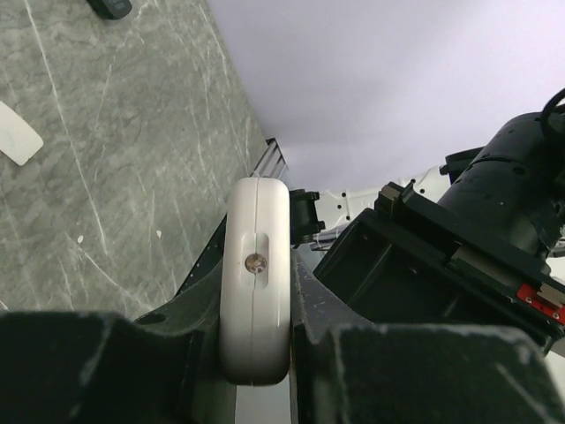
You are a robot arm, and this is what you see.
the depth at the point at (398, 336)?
Around 1.3 inches
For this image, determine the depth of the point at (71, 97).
Around 13.8 inches
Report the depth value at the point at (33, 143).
Around 11.8 inches
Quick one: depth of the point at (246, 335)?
Around 2.4 inches
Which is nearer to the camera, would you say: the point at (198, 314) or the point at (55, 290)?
The point at (198, 314)
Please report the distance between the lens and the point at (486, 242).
Around 6.2 inches
